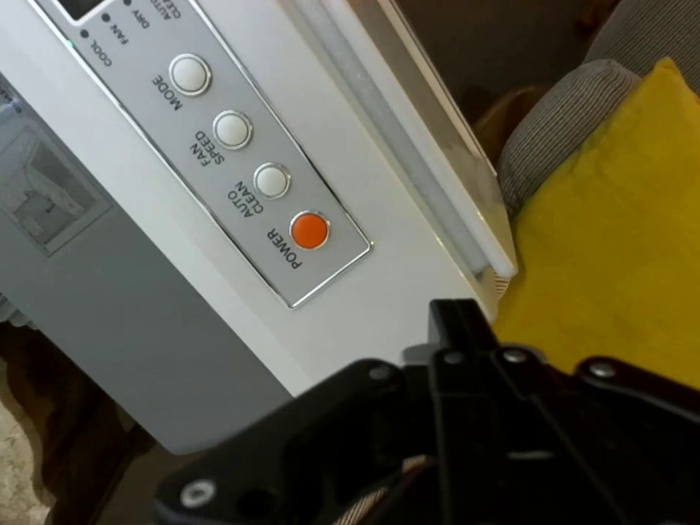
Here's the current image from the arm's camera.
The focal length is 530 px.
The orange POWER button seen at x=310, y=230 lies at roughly 9 inches from the camera.
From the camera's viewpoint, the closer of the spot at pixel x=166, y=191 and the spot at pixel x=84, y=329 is the spot at pixel x=166, y=191.
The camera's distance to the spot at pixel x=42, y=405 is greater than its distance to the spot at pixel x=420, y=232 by 17 inches.
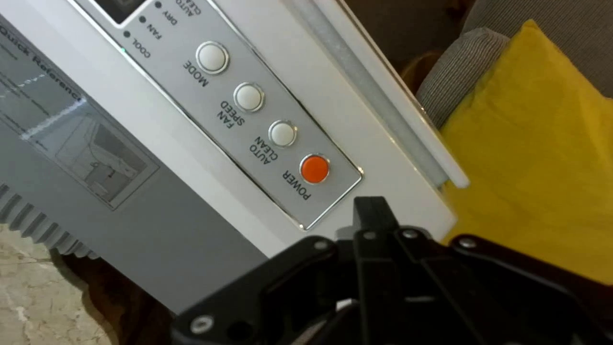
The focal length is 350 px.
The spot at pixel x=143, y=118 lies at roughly 7 inches from the camera.
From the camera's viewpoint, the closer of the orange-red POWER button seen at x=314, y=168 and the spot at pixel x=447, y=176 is the orange-red POWER button seen at x=314, y=168.
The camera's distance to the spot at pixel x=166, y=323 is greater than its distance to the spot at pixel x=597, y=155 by 15 inches.
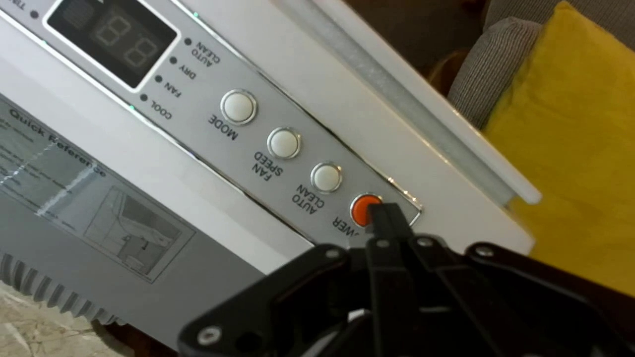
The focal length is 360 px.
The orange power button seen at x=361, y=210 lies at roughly 7 inches from the camera.
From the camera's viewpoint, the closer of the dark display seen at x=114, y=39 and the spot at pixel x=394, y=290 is the spot at pixel x=394, y=290.
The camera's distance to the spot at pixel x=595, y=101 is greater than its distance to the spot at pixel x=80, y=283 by 8 inches.
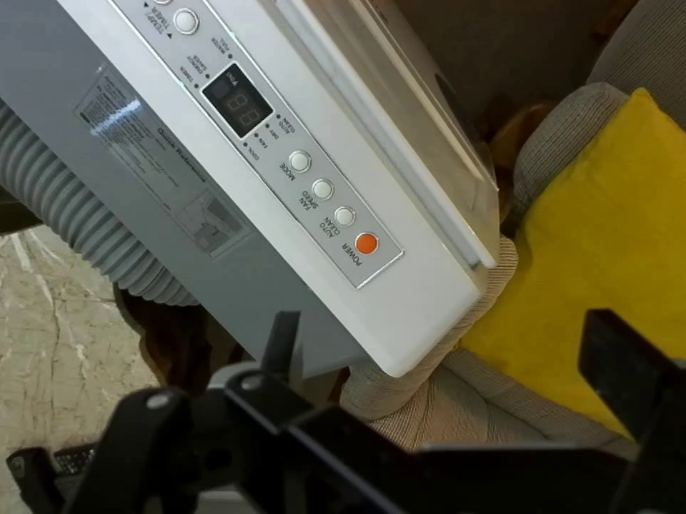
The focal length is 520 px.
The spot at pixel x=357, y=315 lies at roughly 16 inches from the camera.
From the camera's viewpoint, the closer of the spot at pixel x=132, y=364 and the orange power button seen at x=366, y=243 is the orange power button seen at x=366, y=243.
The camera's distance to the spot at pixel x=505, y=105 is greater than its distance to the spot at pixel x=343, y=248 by 29 inches.
